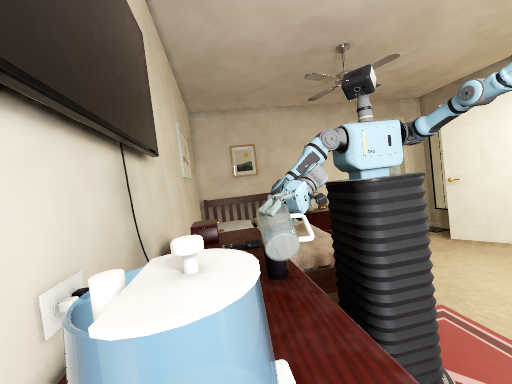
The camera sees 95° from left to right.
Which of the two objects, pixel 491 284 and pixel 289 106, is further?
pixel 289 106

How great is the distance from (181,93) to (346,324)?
3.173 m

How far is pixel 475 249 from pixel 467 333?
2.079 meters

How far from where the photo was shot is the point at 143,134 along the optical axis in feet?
2.840

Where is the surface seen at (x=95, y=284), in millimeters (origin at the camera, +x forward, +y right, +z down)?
(172, -117, 67)

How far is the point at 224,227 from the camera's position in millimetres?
3422

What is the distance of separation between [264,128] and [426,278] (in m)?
3.373

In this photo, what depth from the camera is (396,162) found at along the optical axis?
3.339 feet

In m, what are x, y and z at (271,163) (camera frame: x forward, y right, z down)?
(3.991, 0.262, -0.482)

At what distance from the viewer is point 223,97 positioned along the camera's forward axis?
3.300 m

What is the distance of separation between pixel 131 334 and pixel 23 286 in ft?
1.211

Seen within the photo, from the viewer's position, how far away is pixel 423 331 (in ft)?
3.104

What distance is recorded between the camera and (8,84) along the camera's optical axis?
321mm

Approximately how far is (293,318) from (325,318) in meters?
0.061

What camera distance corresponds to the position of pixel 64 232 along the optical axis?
0.456 metres

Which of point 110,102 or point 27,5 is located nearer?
point 27,5

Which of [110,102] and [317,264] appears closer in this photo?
[110,102]

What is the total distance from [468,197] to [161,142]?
13.667ft

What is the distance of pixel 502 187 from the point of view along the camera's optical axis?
3141mm

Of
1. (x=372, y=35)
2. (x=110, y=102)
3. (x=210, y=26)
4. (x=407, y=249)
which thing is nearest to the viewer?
(x=110, y=102)

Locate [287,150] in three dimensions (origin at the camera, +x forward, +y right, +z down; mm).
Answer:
(4034, 538, -709)

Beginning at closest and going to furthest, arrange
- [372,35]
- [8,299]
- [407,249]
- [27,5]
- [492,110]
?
[8,299] < [27,5] < [407,249] < [372,35] < [492,110]

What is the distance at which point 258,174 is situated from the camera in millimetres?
3957
